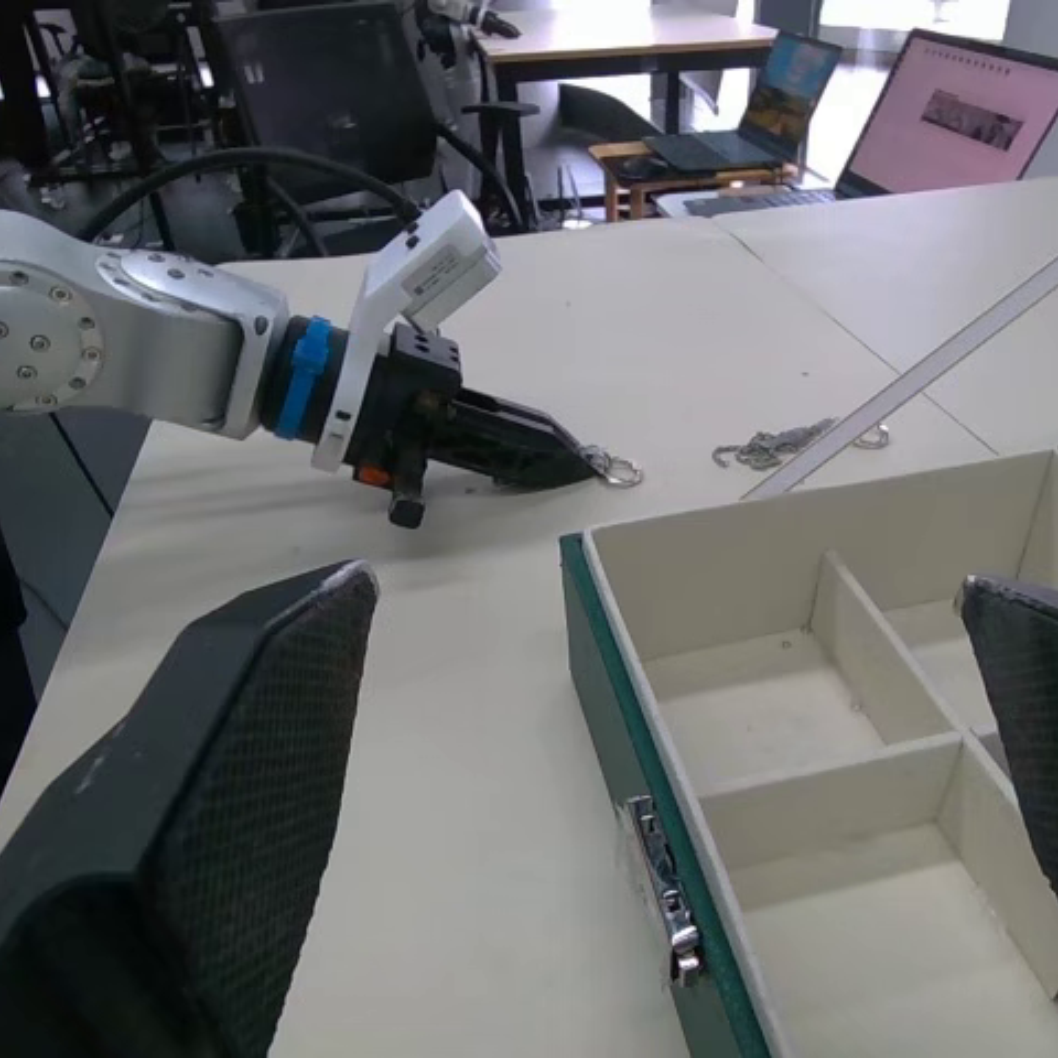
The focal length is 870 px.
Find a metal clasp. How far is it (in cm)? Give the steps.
Position in the image: (657, 880)
Opposite edges: (636, 799), (691, 983)
Span in pixels = √((691 - 636)² + (983 - 799)²) = 192 px
Actual span ≈ 3.7 cm
Depth = focal length × actual span / span in pixels = 870 × 3.7 / 192 = 16.8 cm
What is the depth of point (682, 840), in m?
0.175
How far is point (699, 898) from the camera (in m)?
0.164
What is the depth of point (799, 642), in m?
0.291
